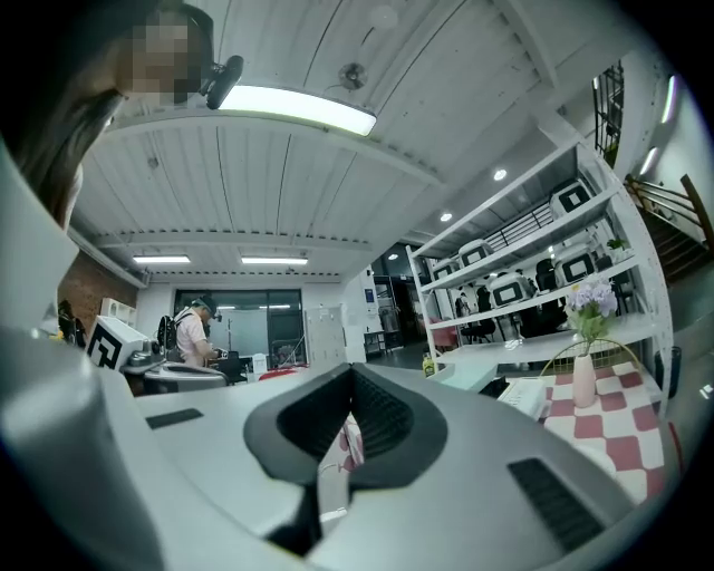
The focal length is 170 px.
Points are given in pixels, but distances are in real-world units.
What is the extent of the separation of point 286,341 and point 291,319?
658 mm

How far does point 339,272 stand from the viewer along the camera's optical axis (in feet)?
16.813

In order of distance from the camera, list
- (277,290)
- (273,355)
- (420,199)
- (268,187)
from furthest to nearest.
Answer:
(277,290) > (273,355) > (420,199) > (268,187)

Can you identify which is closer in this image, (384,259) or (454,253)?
(454,253)

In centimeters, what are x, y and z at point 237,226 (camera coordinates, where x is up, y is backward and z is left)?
(95.1, -241.4, 197.2)

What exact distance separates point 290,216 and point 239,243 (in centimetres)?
103.0

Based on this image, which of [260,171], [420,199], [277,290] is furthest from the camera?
[277,290]

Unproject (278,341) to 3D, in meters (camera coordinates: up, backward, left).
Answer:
(-1.612, -4.259, 2.092)

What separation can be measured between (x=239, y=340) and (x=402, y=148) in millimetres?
5300

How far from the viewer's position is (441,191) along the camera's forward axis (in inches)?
83.14

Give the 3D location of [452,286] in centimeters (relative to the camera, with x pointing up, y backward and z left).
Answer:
(-3.4, -194.0, -123.5)

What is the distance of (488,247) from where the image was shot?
1305 mm

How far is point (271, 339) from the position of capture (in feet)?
13.809

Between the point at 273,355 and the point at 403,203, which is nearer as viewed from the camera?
the point at 403,203

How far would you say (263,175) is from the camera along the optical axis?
1.707 meters

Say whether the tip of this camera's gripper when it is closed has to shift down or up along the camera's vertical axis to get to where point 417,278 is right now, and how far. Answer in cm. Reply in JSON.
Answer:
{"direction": "up", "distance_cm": 11.4}

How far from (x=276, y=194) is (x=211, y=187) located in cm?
88.9

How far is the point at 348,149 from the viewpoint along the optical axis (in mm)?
1603

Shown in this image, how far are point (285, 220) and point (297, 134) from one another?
156.1 cm

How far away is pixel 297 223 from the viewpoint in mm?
2670

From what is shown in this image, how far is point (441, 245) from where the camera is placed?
180.8 centimetres

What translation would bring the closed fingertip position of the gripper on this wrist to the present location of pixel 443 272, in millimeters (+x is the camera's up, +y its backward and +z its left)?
(175, -1674, -1022)

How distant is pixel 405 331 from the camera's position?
5811 mm

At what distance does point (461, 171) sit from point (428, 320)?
2.005 m

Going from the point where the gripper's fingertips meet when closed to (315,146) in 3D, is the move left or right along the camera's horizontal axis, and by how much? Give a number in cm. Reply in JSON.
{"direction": "left", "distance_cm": 41.8}

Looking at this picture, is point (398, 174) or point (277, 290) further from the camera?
point (277, 290)

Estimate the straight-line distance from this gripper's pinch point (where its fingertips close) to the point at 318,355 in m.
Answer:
4.314
